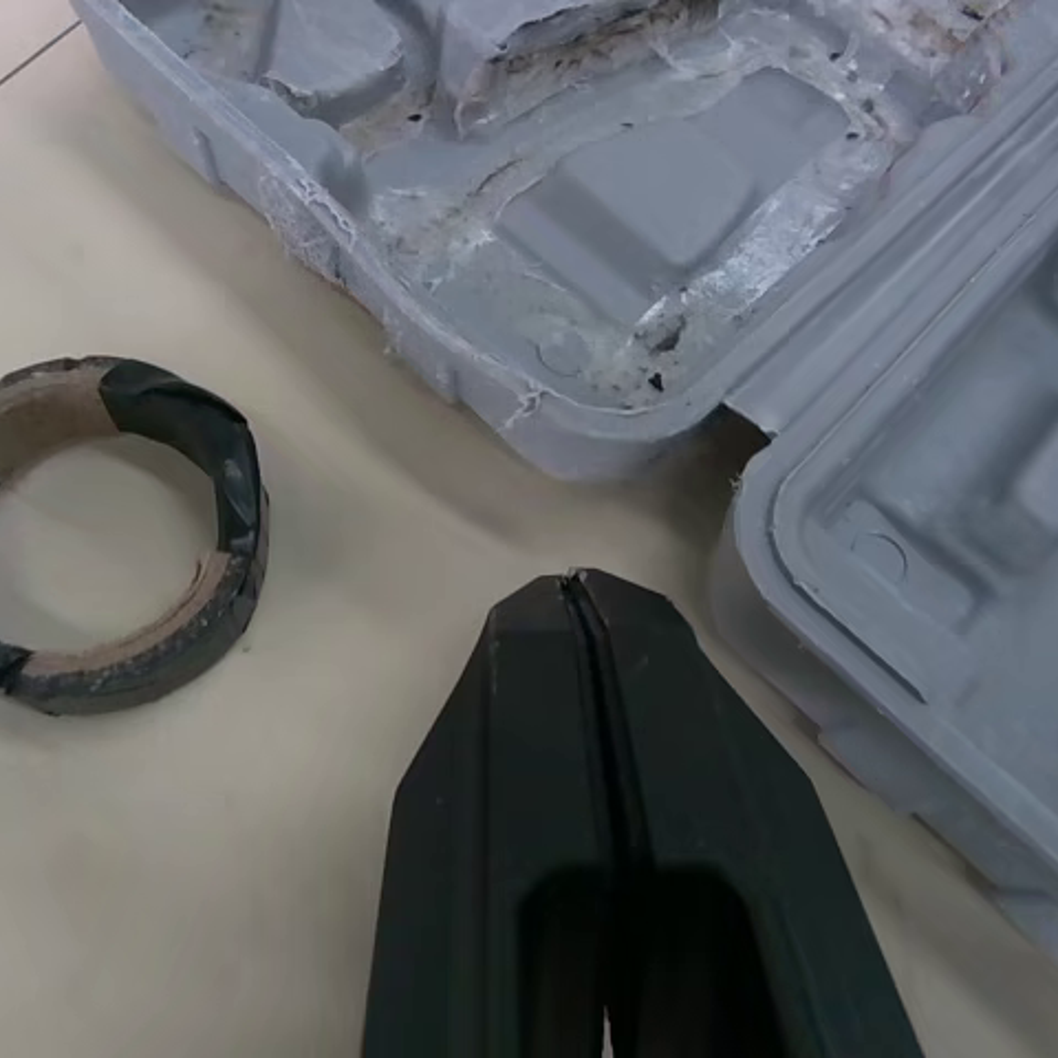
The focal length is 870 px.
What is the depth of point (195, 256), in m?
0.132
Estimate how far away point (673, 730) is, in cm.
6.5
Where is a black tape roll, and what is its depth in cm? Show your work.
Location: (225, 492)
Opposite edges: (11, 698), (152, 365)
Size in the image = √((152 - 11)² + (698 - 365)²) = 362 px
Actual size ≈ 4.4 cm
Depth = focal length · actual size / size in the image = 870 · 4.4 / 362 = 10.6 cm
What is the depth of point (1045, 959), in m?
0.098
